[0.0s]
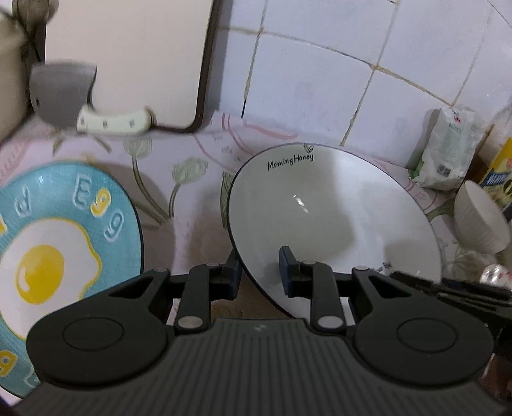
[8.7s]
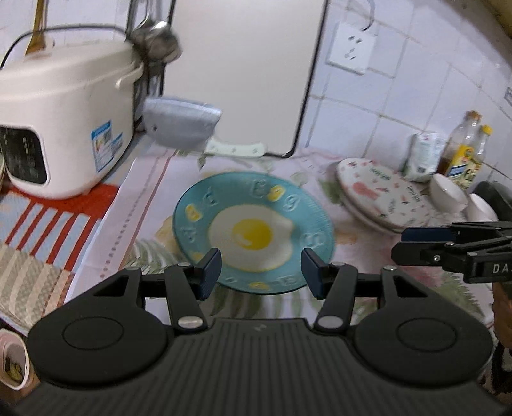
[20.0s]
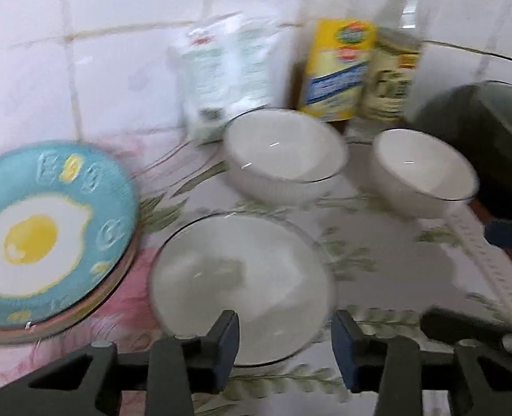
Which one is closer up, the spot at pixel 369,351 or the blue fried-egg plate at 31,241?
The spot at pixel 369,351.
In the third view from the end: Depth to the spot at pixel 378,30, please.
20.8 centimeters.
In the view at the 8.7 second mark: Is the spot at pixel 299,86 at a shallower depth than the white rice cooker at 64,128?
No.
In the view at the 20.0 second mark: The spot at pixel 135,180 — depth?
38.7 centimeters.
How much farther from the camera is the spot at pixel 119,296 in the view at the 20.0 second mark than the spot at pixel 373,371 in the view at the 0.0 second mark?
24.6 centimeters.
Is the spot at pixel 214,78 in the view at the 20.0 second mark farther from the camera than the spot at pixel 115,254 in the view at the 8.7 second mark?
Yes.
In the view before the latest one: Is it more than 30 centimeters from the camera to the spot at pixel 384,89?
Yes.
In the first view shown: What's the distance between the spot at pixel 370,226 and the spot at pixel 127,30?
34.1 centimeters.
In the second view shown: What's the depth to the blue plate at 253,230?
31.1 centimeters.
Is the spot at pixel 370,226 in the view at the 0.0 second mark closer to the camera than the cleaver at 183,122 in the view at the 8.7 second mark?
Yes.
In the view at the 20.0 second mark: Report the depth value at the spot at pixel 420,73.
52.2 centimeters.
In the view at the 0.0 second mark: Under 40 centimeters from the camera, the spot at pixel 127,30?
Yes.
